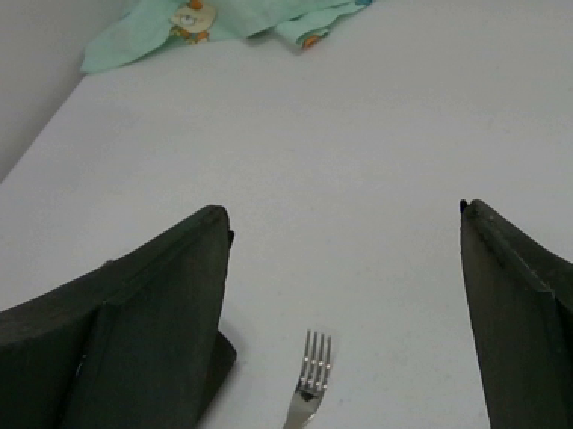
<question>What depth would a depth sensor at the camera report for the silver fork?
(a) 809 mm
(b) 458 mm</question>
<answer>(b)</answer>
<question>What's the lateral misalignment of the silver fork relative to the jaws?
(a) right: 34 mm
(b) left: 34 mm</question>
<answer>(b)</answer>
